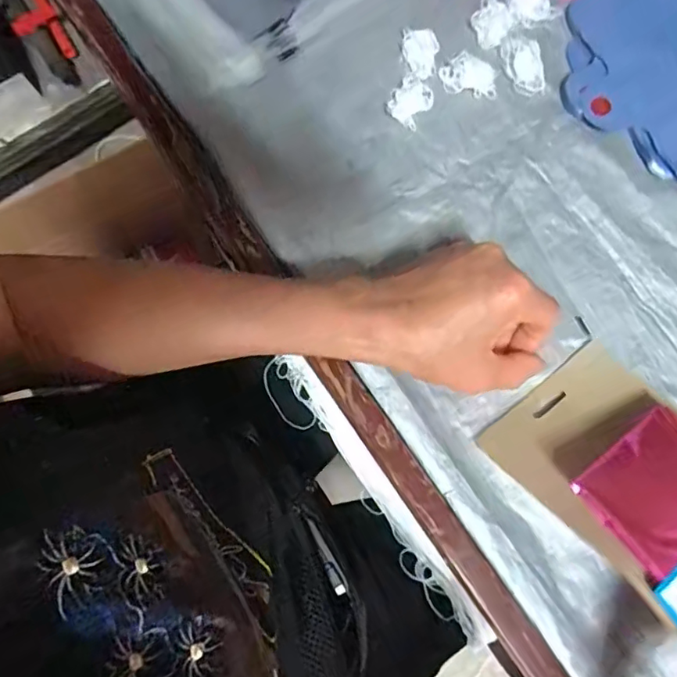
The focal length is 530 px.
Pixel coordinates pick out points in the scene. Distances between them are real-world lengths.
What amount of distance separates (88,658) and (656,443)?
311 millimetres

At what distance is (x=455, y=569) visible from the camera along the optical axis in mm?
332

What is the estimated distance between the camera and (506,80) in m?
0.410

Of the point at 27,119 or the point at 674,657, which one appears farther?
the point at 27,119

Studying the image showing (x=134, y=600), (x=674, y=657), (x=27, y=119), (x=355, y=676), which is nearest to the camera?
(x=134, y=600)

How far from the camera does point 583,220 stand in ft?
1.281

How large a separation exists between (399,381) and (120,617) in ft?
0.693

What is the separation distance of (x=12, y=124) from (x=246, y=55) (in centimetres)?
84.0

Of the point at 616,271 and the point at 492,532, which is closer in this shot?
the point at 492,532

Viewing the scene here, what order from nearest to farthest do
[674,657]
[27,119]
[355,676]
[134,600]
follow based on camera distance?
[134,600]
[674,657]
[355,676]
[27,119]

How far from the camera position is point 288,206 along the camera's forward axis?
38.8 centimetres

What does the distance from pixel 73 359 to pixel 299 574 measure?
238mm

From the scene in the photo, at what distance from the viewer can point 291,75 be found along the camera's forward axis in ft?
1.346

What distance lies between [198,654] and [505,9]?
0.476 meters

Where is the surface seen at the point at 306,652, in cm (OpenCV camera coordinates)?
(-2.3, 22.2, 37.7)

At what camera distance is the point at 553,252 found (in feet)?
1.270

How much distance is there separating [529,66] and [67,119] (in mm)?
954

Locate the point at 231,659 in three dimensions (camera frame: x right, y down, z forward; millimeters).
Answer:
(-48, 143, 238)

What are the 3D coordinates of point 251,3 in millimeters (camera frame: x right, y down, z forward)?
(-67, -256, 407)

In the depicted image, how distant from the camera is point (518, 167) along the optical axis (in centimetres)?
39.5

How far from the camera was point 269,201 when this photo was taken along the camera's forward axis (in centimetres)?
38.8

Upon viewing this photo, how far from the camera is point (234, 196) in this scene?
1.262 ft

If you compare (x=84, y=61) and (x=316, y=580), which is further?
(x=84, y=61)
